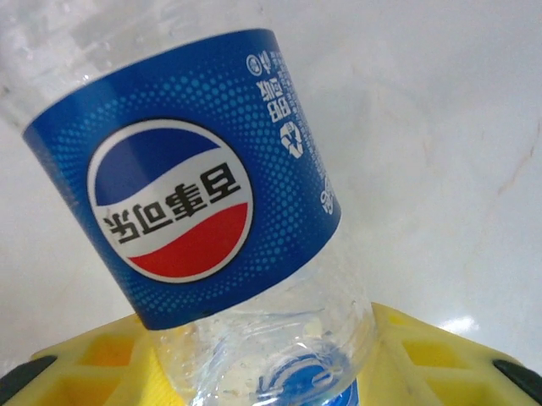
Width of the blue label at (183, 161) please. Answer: Approximately 49 mm.
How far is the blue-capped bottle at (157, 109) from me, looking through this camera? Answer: That's 55 mm.
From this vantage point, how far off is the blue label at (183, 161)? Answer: It's about 57 mm away.
